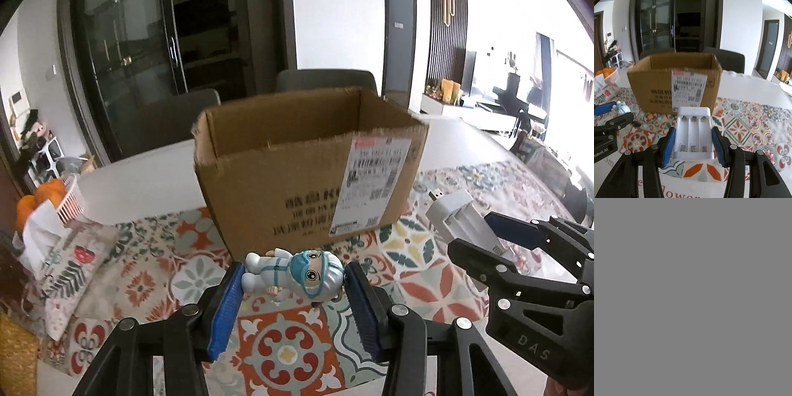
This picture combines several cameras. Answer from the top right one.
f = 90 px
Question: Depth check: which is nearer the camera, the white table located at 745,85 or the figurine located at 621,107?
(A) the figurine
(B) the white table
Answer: A

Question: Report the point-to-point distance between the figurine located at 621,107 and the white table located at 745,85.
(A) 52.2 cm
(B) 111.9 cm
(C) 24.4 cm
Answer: A

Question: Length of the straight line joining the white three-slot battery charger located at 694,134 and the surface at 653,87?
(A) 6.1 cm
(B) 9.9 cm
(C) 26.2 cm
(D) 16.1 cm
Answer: D

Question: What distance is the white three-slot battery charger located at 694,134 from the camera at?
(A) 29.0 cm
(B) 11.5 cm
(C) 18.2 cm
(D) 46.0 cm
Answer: B

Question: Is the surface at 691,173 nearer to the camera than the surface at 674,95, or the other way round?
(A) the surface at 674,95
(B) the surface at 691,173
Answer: B

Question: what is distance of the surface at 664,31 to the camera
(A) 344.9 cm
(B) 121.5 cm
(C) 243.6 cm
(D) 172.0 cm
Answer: B

